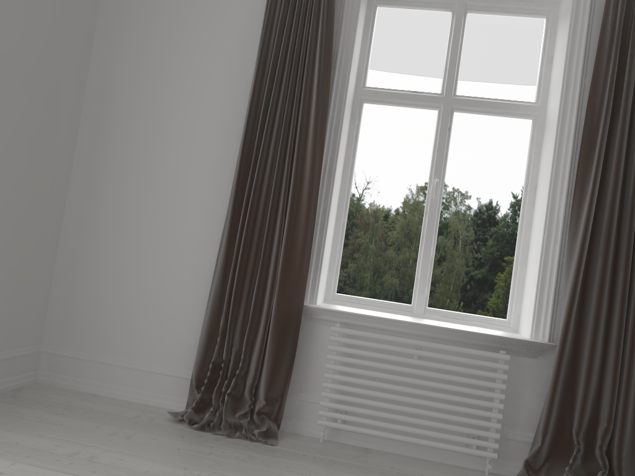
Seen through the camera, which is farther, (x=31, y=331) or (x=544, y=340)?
(x=31, y=331)

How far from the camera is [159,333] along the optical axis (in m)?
3.06

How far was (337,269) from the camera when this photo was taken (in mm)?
3277

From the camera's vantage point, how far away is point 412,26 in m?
3.34

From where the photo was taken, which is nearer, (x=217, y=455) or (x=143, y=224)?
(x=217, y=455)

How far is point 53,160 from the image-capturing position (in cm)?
304

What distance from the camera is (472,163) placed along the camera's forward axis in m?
3.22

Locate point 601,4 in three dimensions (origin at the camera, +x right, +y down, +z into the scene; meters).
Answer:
(1.47, -1.20, 2.83)

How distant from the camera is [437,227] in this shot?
10.5ft

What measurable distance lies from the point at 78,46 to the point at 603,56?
9.20 ft

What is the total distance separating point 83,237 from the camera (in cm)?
317

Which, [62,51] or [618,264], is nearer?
[618,264]

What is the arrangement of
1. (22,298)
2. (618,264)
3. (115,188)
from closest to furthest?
(618,264)
(22,298)
(115,188)

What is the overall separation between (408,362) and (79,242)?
1970 mm

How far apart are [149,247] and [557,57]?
2510 millimetres

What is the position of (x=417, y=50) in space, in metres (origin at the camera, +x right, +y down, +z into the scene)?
(0.60, -1.13, 3.32)

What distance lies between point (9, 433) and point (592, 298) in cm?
268

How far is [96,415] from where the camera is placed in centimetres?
271

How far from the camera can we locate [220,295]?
2905 millimetres

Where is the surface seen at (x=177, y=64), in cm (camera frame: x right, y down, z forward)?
(-81, -100, 316)

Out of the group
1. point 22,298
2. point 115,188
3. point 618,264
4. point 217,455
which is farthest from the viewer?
point 115,188

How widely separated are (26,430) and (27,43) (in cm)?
184

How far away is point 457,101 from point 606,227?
1.12m
